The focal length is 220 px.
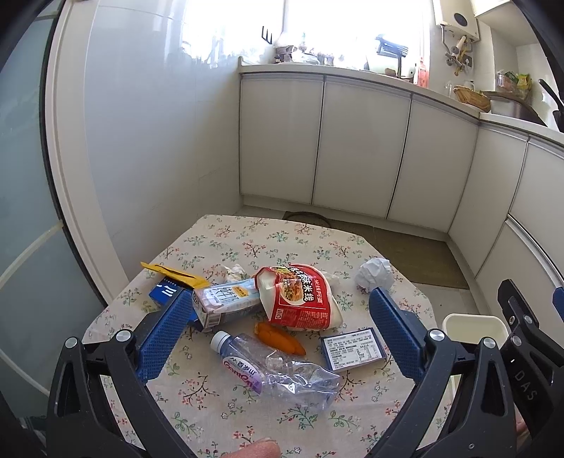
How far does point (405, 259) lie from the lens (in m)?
0.89

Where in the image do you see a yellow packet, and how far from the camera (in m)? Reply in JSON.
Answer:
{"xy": [176, 273], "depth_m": 0.354}

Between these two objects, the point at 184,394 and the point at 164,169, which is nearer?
the point at 184,394

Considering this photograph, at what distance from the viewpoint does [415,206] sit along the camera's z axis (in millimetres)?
956

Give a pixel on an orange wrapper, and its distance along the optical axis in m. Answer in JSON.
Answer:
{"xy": [280, 338], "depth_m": 0.282}

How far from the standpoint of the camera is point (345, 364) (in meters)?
0.25

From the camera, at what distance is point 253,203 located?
1.23 meters

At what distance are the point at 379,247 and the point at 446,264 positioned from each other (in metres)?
0.39

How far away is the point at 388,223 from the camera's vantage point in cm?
106.9

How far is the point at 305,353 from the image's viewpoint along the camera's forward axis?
10.95 inches

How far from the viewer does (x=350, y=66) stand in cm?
113.9

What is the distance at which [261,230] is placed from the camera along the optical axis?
1.764 feet

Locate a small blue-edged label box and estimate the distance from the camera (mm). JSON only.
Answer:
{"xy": [354, 349], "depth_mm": 270}

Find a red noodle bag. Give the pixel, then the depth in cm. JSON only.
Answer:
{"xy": [300, 299], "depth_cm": 28.4}

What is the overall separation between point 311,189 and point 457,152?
0.79 metres

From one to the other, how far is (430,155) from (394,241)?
1.552 ft

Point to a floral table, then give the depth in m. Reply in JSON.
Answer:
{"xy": [247, 240], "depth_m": 0.502}

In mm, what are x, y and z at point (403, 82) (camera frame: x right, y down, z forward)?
(525, -638, 670)

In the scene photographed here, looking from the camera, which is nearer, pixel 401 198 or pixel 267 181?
pixel 401 198

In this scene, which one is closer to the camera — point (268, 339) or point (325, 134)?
point (268, 339)

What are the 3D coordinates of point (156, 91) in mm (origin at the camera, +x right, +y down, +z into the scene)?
(-355, -393, 445)

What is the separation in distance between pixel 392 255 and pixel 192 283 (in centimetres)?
87.5

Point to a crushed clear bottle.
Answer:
(279, 370)
